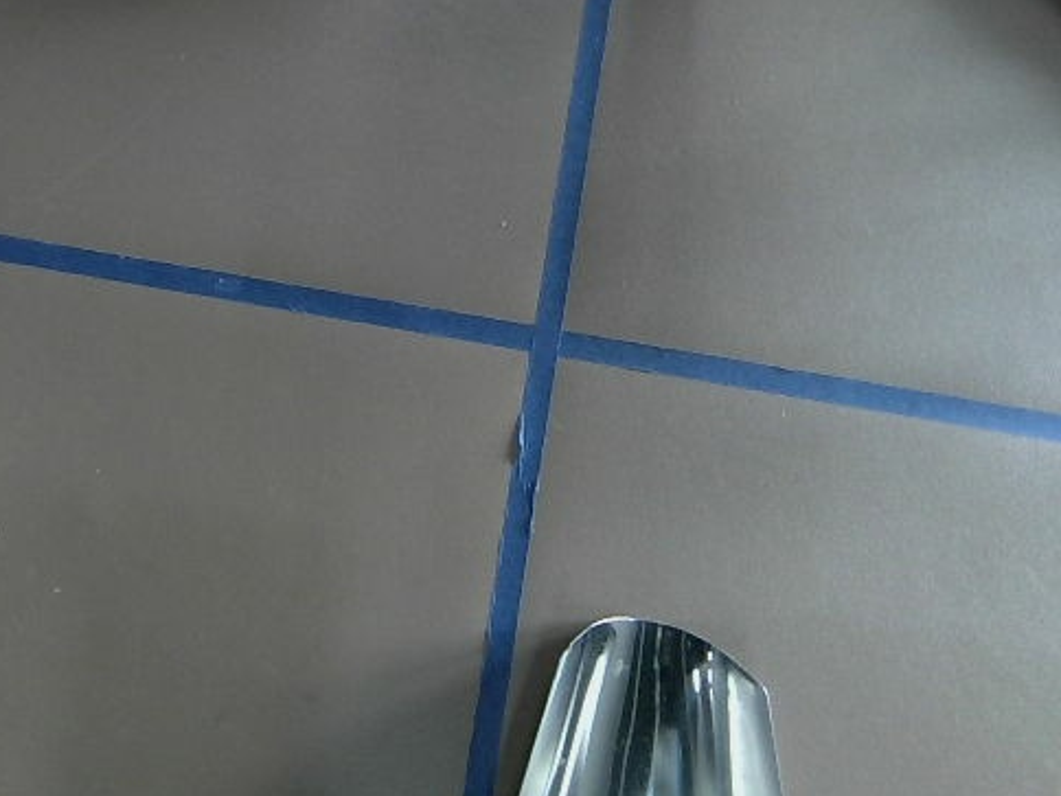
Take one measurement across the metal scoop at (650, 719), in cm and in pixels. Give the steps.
Physical size ≈ 7.9 cm
Endpoints: (542, 719), (770, 719)
Apparent size = 770 - 542 = 228 px
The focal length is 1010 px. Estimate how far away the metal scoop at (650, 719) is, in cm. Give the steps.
Depth = focal length · physical size / apparent size = 1010 · 7.9 / 228 = 35.0 cm
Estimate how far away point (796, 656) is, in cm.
36.0
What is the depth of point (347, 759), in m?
0.352
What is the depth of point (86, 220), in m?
0.383
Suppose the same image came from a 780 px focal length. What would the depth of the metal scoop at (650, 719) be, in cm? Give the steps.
Depth = focal length · physical size / apparent size = 780 · 7.9 / 228 = 27.0 cm
